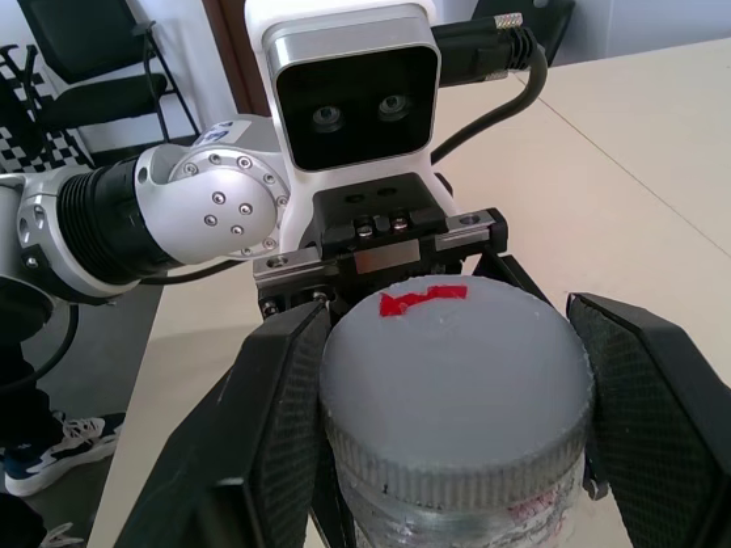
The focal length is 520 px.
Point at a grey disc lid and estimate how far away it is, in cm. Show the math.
Location: (455, 397)
Edges: (321, 392), (591, 392)
Size in the image = 591 − 321 = 270 px
Actual size ≈ 4.4 cm
Distance from the camera = focal length × actual size ÷ size in the image = 520 × 4.4 ÷ 270 = 8.5 cm
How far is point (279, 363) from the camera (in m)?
0.072
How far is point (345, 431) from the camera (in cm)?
7.9
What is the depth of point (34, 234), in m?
0.214
